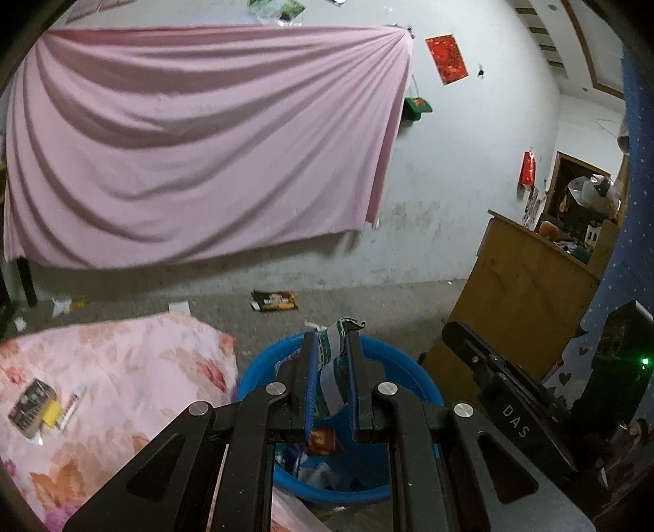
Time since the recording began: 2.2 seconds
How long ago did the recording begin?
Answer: 2.2 seconds
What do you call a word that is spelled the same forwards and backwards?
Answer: It is called a palindrome.
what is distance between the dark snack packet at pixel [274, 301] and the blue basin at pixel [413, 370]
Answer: 90.6 cm
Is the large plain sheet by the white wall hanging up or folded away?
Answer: Hanging up
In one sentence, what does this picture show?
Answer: It shows a robot gripper with a striped cloth between its jaws above a blue tub in a cluttered room.
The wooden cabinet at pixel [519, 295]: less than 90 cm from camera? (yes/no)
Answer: yes
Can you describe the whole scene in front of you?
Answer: My black gripper is over a blue tub in a room with a concrete-looking floor, and a striped cloth is between its jaws. A plain pink sheet hangs along a white wall, and a floral fabric lies to the left with a few small items on it. Scraps of litter are on the floor, and a brown wooden piece of furniture stands to the right.
